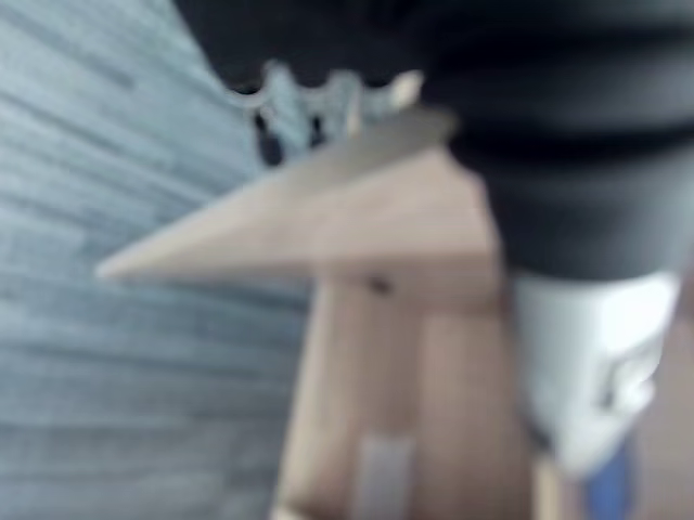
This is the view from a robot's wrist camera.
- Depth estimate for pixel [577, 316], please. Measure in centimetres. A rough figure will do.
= 9
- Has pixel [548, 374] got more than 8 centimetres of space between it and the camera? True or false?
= True.
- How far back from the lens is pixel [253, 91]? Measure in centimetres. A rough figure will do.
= 12
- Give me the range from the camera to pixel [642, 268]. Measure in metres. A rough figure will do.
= 0.08
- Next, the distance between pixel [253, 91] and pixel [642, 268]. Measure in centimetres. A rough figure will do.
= 13
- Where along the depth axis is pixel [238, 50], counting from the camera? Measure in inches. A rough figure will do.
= 3
